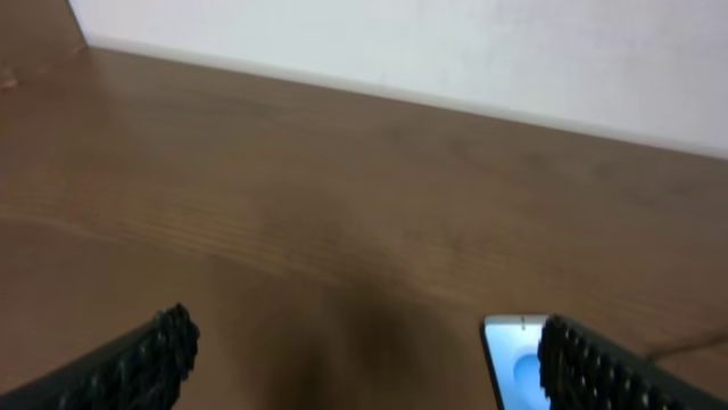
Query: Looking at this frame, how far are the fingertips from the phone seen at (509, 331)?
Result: 10.3 in
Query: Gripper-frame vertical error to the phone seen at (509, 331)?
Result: 6.4 in down
